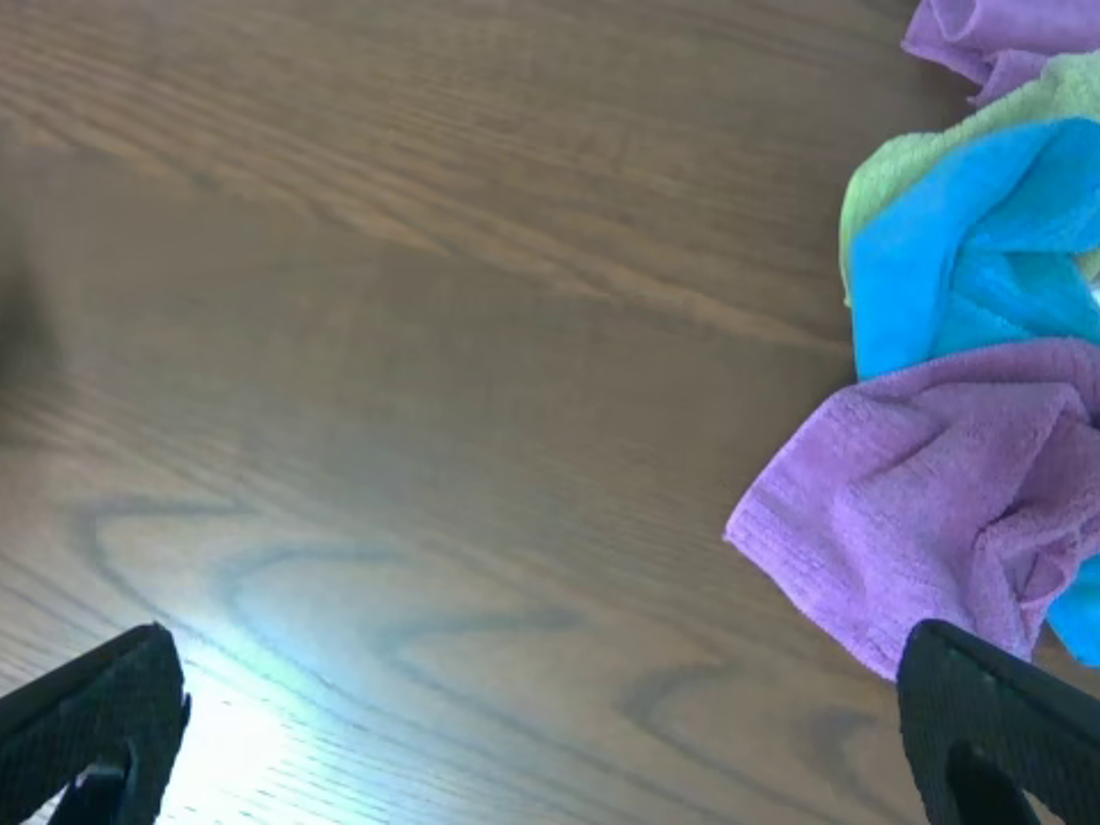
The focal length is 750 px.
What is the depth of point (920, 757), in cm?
9.1
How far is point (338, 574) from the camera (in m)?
0.414
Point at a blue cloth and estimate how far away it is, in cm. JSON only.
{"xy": [965, 278], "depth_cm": 38.3}
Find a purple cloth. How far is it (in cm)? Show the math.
Pixel: (972, 470)
Edges: (832, 635), (1090, 343)
Size in pixels = sqrt((1090 - 832)^2 + (635 - 343)^2) = 390 px
Physical size: about 19.2 cm
Distance = focal length * physical size / size in pixels = 750 * 19.2 / 390 = 36.9 cm
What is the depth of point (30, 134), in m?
0.493
